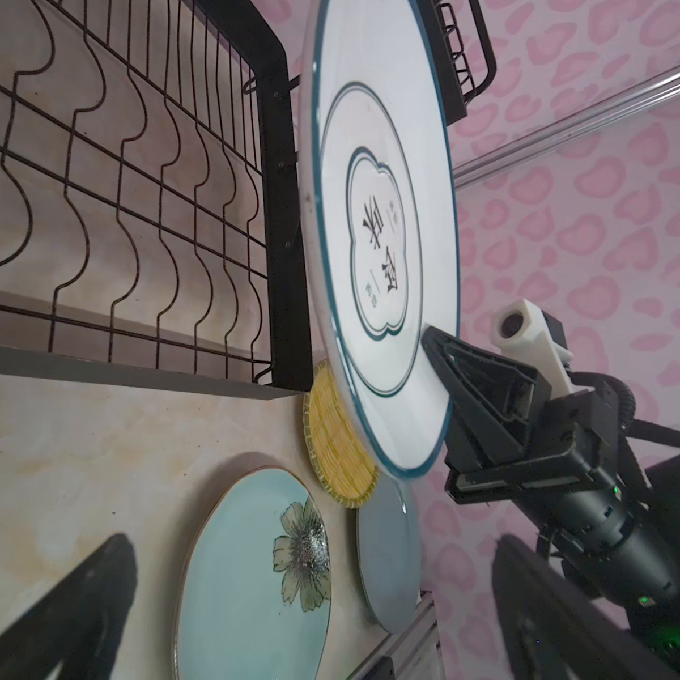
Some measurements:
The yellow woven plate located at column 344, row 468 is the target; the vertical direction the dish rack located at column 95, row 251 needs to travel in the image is down.
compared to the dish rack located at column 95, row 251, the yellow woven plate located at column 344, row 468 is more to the right in this shot.
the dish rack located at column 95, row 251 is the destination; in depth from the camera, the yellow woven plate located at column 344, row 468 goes closer
